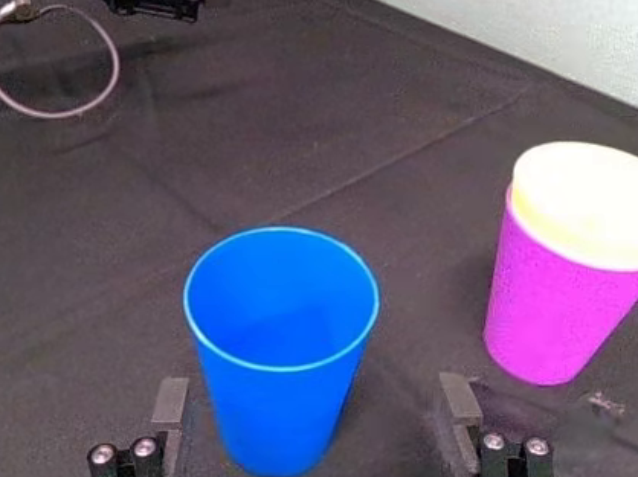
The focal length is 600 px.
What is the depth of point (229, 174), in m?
0.39
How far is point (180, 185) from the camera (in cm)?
37.9
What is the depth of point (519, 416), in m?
0.25
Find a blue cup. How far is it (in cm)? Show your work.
Location: (280, 300)
Edges: (226, 447), (307, 230)
Apparent span = √((307 − 226)² + (447 − 230)²) = 232 px
Physical span ≈ 9.0 cm
Distance from the camera = focal length × physical span ÷ apparent span = 600 × 9.0 ÷ 232 = 23.3 cm
